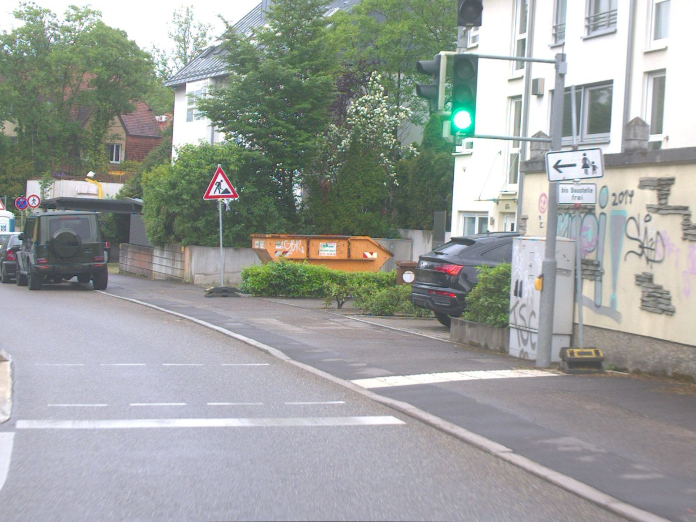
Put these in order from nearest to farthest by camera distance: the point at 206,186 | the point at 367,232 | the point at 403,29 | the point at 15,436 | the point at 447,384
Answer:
the point at 15,436
the point at 447,384
the point at 206,186
the point at 367,232
the point at 403,29

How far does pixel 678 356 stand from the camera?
14604mm

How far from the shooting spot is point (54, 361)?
57.6 feet

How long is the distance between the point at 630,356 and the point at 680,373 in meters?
1.36

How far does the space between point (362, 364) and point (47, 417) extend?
5.84m

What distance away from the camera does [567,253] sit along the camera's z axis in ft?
53.4

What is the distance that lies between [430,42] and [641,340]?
115ft

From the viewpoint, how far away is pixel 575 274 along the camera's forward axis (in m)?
17.0

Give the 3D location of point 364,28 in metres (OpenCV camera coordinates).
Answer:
(0.56, -7.69, 49.72)

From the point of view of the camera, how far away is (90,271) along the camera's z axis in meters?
37.8

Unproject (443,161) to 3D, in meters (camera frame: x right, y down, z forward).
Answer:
(2.72, -2.82, 42.39)

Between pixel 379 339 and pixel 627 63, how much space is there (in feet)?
40.4

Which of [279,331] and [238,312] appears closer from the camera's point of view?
[279,331]

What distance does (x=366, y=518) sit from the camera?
8333 mm

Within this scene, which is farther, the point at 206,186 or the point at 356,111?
the point at 356,111

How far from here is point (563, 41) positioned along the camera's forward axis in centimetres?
3449

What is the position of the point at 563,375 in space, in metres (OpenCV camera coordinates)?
(2.26, 1.19, 15.64)

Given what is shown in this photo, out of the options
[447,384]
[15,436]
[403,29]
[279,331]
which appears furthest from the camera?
[403,29]

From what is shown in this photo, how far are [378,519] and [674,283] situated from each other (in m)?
7.36

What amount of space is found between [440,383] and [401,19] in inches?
1453

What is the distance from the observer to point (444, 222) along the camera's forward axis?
42360 mm

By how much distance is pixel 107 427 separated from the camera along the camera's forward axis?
464 inches

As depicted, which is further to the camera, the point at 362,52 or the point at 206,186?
the point at 362,52
